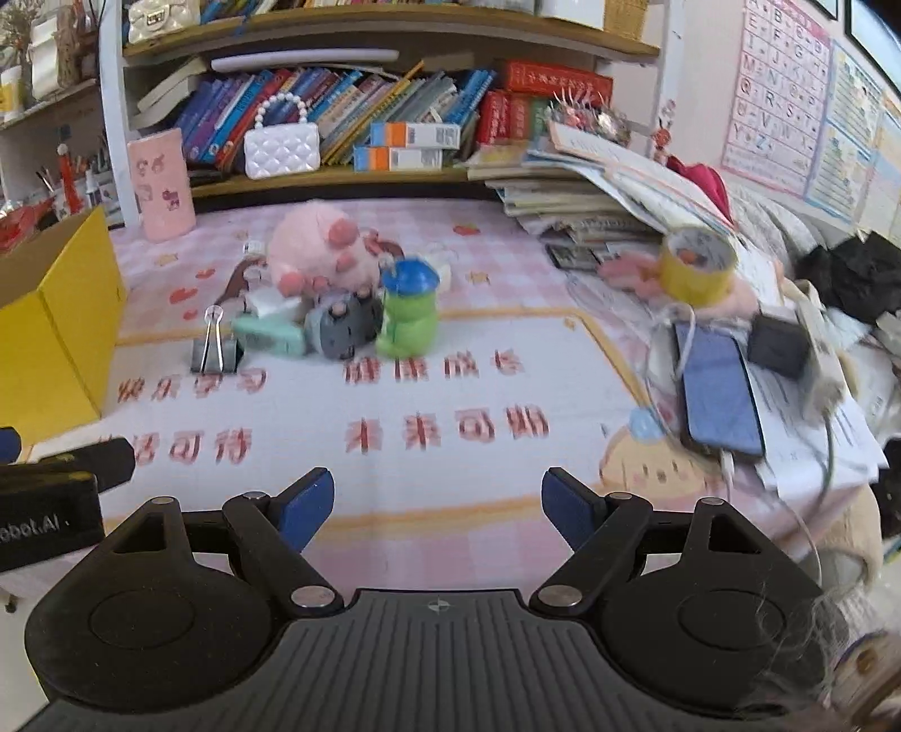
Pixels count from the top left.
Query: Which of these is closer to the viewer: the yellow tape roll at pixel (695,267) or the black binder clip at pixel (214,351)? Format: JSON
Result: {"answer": "black binder clip"}
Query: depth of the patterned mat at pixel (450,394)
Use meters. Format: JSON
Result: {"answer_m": 0.298}
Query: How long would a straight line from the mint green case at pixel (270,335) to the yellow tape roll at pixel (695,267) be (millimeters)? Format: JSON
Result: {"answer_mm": 420}
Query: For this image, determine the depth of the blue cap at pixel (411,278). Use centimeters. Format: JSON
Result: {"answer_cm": 28.3}
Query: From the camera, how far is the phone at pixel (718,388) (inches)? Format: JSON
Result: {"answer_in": 11.5}
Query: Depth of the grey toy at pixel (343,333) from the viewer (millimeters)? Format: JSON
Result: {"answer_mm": 304}
